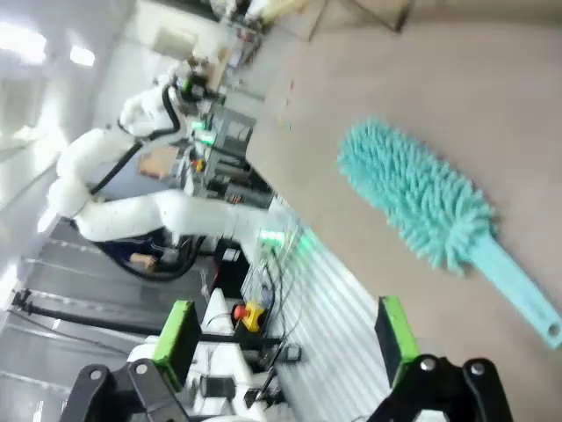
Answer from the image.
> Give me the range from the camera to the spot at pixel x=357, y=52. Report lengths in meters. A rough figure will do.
About 0.61 meters
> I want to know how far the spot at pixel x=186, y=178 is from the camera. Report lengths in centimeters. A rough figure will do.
About 270 centimeters
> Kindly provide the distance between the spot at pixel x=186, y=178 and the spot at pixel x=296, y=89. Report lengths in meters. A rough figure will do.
About 2.05 meters
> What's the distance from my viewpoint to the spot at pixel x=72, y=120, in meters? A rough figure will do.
About 4.12 meters
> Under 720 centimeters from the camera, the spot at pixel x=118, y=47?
Yes
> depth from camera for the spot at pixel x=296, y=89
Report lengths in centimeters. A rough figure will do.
About 84 centimeters
